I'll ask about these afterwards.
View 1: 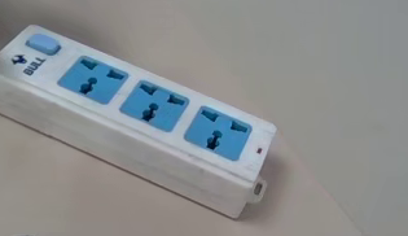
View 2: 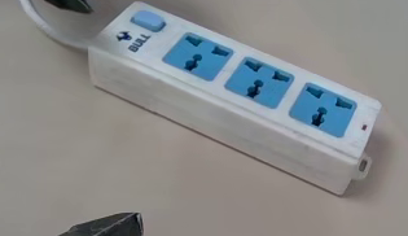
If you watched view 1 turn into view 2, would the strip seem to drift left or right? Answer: right
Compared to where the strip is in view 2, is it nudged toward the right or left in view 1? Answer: left
